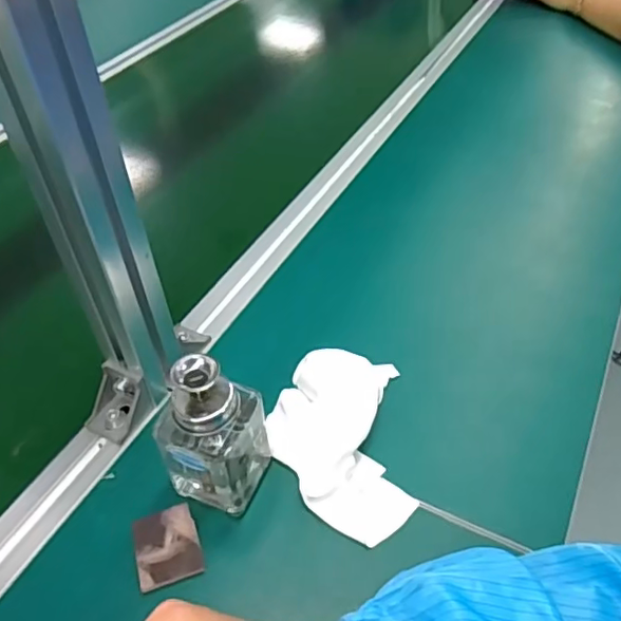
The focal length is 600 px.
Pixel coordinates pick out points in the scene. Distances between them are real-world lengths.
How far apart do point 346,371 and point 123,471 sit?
0.177 m

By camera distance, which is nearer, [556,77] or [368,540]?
[368,540]

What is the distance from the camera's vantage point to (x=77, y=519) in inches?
16.01

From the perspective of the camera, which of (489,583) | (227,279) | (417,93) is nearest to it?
(489,583)

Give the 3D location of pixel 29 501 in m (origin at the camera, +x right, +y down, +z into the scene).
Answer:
(-0.194, 0.131, 0.415)

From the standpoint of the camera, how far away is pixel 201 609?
29.5 centimetres

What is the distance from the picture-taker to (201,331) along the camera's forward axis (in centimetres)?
52.2

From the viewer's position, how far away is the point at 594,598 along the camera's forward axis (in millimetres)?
310

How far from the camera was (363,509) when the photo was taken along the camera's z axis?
390 millimetres

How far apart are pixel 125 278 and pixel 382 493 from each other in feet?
0.717

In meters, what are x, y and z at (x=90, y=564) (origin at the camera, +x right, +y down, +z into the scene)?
(-0.142, 0.164, 0.388)

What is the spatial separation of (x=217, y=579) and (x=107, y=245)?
21.5cm

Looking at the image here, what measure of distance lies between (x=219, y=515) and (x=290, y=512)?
0.048 m

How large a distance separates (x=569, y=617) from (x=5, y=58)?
0.388 meters

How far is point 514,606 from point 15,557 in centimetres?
30.5

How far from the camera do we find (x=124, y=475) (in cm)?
42.8

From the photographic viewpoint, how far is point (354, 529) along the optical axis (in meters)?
0.386

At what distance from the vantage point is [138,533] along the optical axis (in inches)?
15.26

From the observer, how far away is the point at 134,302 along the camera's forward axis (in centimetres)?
40.0

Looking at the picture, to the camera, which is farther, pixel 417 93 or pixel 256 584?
pixel 417 93

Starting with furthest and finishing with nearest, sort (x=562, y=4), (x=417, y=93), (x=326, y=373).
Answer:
(x=562, y=4) > (x=417, y=93) > (x=326, y=373)

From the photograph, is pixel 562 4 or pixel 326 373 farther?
pixel 562 4

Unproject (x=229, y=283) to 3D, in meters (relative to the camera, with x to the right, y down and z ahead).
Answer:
(-0.076, -0.025, 0.564)
